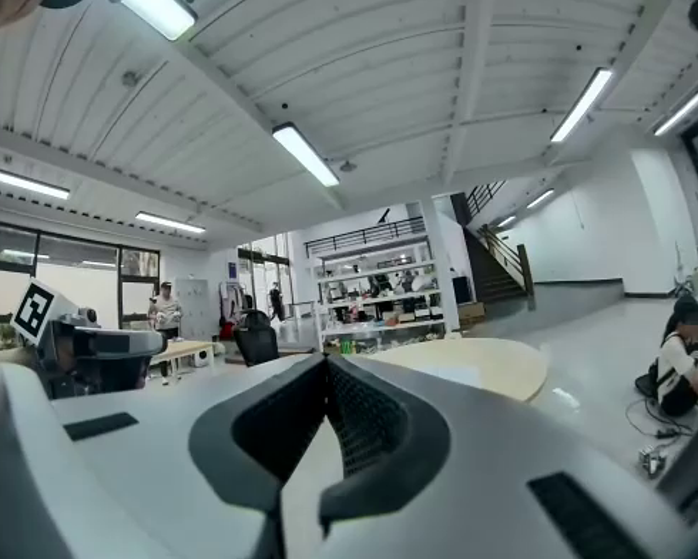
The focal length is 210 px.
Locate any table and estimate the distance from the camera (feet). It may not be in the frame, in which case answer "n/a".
(504, 368), 3 ft
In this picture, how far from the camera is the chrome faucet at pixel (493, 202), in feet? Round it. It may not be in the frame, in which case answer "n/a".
n/a
